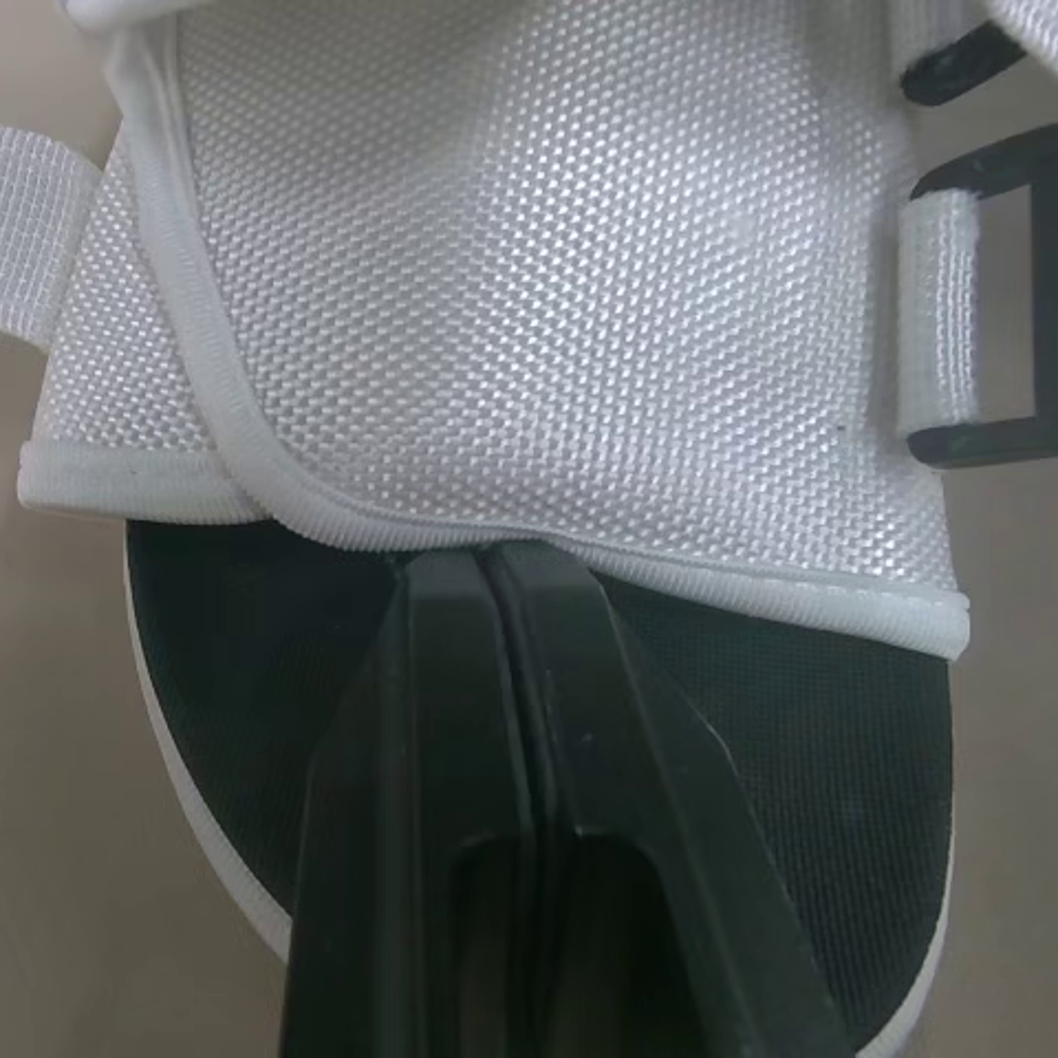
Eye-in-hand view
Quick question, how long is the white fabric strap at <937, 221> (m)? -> 0.027 metres
